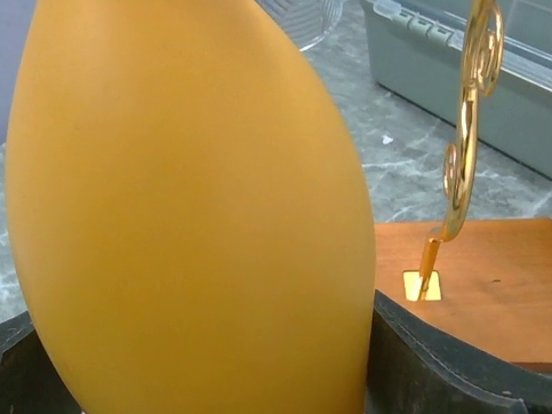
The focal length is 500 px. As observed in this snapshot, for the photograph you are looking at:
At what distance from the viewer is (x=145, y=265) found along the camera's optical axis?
0.069 metres

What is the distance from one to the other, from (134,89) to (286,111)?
0.022m

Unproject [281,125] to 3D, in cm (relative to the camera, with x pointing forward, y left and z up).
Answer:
(7.2, -0.1, 1.2)

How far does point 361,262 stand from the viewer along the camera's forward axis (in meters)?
0.087

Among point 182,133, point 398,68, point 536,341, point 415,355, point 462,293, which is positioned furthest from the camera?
point 398,68

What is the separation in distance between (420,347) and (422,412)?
0.039ft

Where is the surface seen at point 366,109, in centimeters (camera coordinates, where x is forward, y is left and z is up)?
(54.0, -9.5, 10.3)

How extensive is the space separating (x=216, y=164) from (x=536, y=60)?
388mm

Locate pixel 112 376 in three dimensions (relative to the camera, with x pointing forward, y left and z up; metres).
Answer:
(0.076, 0.026, -0.027)

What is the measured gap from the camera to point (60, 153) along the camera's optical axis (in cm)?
6.7

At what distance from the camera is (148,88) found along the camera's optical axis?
65mm

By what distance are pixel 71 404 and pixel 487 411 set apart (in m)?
0.097

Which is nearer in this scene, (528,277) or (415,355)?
(415,355)

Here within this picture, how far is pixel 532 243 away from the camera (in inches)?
15.55

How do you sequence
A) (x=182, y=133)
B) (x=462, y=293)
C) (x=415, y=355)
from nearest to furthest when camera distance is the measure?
1. (x=182, y=133)
2. (x=415, y=355)
3. (x=462, y=293)

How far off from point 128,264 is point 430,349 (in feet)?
0.192

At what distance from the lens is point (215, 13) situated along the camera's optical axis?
0.224 feet

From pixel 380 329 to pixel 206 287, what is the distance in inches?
2.27

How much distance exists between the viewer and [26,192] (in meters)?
0.071

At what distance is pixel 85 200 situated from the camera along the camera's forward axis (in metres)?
0.068

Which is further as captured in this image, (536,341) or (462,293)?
(462,293)

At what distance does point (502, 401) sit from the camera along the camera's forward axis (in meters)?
0.064
